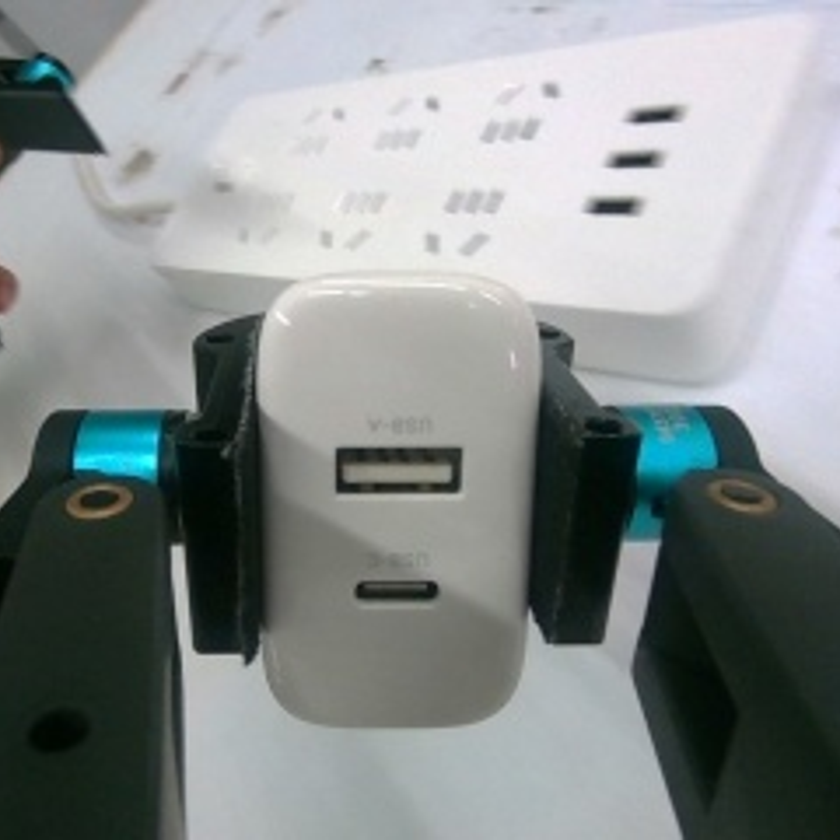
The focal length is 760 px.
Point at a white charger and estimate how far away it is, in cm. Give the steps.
Location: (400, 355)
Endpoints: (399, 278), (399, 726)
Span in pixels = 726 − 278 = 448 px
Actual span ≈ 5.9 cm
Distance from the camera = focal length × actual span / span in pixels = 760 × 5.9 / 448 = 10.0 cm
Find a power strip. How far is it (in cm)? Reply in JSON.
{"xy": [579, 173], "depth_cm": 19.2}
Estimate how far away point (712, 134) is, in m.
0.173
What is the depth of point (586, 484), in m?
0.084
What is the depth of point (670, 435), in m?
0.089
